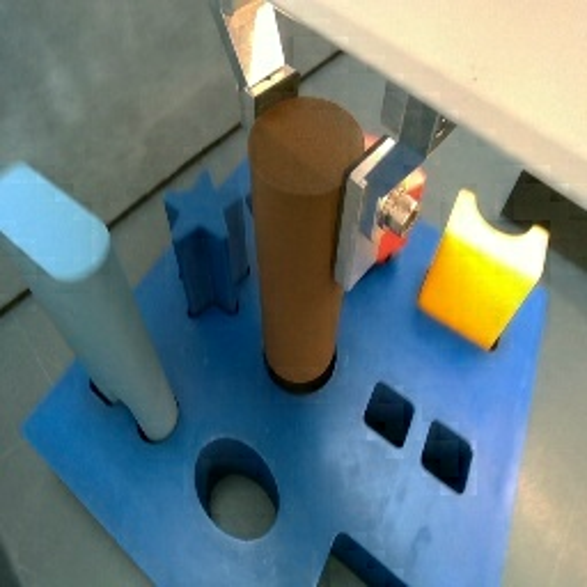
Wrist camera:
camera range to the point at x=260, y=556 (meters): 0.163
camera proximity the point at x=335, y=319 vs the point at x=138, y=315: point at x=138, y=315
the point at x=118, y=170 distance from viewpoint (meters): 0.316
depth reading for the point at x=228, y=186 (meters): 0.274
farthest of the point at x=255, y=189 and the point at x=581, y=329: point at x=581, y=329
